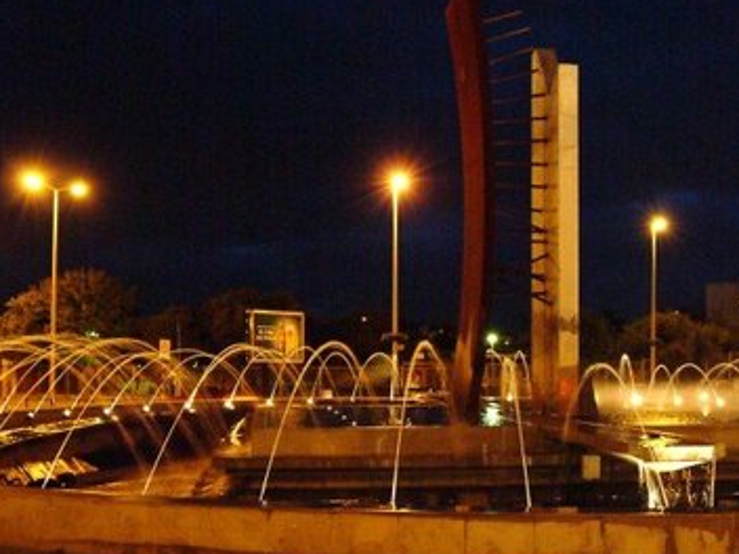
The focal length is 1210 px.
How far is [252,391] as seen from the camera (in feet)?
174

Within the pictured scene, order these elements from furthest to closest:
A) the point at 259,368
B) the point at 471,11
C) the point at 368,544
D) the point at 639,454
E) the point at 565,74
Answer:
the point at 259,368 → the point at 565,74 → the point at 471,11 → the point at 639,454 → the point at 368,544

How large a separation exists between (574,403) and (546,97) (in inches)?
262

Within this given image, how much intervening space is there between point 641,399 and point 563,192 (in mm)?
12413

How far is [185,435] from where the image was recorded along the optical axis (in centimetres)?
2880

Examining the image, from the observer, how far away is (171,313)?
71946 millimetres

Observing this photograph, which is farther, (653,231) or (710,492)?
(653,231)

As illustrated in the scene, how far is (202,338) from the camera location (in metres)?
74.1

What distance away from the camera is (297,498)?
17981 mm

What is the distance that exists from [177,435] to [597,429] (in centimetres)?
1261

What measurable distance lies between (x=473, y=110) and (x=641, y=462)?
742 centimetres

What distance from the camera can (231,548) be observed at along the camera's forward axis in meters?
11.4

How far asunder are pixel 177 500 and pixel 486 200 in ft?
33.9

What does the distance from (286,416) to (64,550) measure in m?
7.62

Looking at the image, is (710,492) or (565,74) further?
(565,74)

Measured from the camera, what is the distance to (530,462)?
1920 cm

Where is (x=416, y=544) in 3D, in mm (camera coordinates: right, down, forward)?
(426, 2420, 10857)

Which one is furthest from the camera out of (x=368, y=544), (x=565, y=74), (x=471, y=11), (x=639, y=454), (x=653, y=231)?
(x=653, y=231)

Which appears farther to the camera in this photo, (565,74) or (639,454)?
(565,74)

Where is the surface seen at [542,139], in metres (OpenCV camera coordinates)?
(3.77, -3.00, 26.21)

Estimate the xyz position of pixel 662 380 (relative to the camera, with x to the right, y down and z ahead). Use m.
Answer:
(11.61, 4.11, 46.95)

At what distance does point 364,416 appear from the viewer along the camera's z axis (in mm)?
23969

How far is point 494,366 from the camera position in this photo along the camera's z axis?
183ft
